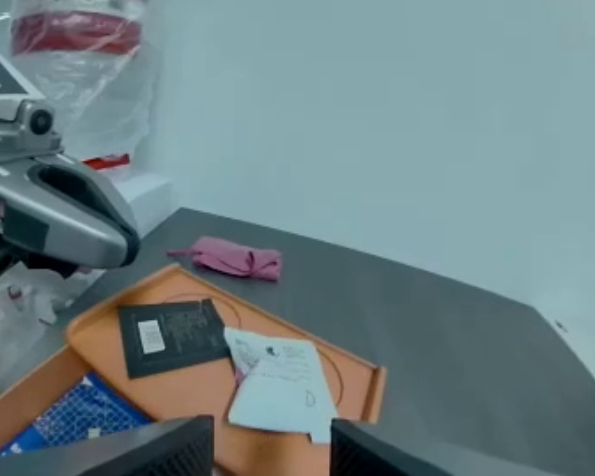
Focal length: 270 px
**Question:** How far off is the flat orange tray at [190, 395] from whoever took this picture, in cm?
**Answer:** 15.3 centimetres

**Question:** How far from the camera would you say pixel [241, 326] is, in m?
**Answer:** 0.230 metres

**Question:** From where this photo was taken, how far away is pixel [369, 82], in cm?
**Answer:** 53.9 centimetres

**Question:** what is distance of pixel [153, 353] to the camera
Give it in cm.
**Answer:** 17.4 centimetres

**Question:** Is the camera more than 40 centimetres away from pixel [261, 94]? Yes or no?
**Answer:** yes

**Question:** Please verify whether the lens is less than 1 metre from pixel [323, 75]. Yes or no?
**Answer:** yes

